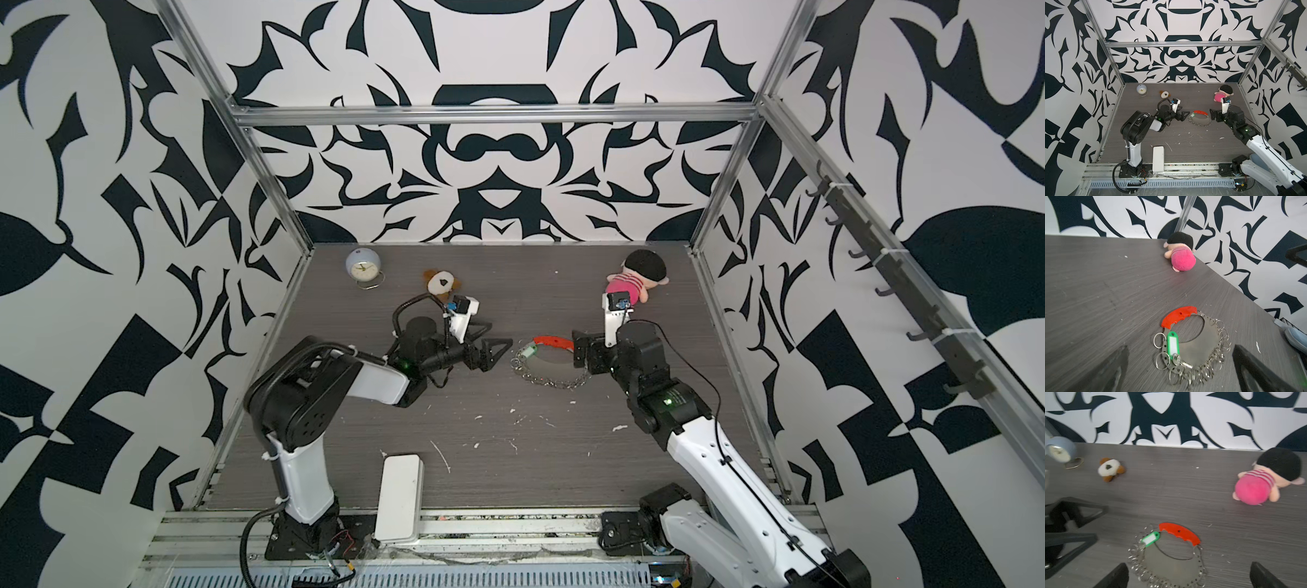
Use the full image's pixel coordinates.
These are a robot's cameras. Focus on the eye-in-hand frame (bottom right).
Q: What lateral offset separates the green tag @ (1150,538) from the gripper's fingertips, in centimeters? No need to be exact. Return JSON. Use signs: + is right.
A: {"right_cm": -10}
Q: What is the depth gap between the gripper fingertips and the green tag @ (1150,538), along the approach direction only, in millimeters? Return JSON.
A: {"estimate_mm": 181}
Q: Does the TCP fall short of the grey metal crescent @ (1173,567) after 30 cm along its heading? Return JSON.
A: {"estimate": false}
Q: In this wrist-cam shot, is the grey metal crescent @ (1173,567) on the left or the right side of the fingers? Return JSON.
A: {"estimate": "left"}
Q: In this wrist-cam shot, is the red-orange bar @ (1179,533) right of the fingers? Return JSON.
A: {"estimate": false}
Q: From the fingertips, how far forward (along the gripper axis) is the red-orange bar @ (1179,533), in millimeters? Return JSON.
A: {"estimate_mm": 187}
